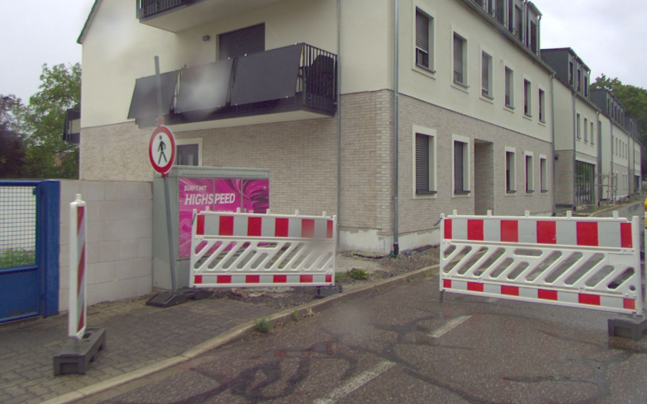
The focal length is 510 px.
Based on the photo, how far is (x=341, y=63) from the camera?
1143 cm

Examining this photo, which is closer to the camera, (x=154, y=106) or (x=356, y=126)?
(x=356, y=126)

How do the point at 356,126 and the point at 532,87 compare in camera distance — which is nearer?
the point at 356,126

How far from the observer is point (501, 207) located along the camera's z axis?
692 inches

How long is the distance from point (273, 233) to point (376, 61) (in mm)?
5536

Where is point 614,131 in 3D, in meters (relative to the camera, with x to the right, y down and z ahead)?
(22.02, -5.27, 42.44)

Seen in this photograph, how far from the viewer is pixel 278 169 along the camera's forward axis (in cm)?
1254

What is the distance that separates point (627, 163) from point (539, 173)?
3314 centimetres

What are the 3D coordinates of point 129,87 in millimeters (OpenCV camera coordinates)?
(-6320, -3575, 15983)

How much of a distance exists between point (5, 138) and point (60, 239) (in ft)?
123

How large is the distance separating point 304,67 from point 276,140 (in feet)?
8.45

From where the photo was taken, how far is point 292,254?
10748 mm

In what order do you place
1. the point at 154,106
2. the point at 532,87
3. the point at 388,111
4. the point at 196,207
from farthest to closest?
the point at 532,87 > the point at 154,106 > the point at 388,111 > the point at 196,207

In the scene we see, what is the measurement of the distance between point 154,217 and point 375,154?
5.57m

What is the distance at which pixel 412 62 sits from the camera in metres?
11.9

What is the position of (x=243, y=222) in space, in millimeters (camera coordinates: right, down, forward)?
(-1069, 268, 6770)

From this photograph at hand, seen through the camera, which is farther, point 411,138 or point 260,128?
point 260,128

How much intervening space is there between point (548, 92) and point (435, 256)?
1559cm

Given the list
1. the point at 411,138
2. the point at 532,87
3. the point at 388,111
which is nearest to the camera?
the point at 388,111

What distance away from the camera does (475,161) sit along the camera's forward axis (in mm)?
17530

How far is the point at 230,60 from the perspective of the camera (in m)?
11.5

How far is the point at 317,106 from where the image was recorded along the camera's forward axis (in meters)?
11.1

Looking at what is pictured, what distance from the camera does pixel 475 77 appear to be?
15561 mm
